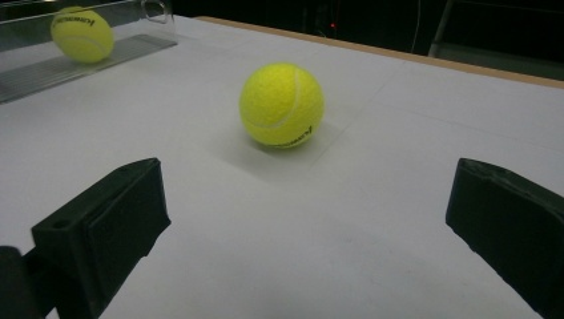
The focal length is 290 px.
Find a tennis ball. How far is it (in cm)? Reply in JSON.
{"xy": [281, 100], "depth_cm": 19.6}
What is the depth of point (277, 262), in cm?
15.9
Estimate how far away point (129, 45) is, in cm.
40.1
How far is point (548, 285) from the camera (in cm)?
6.4
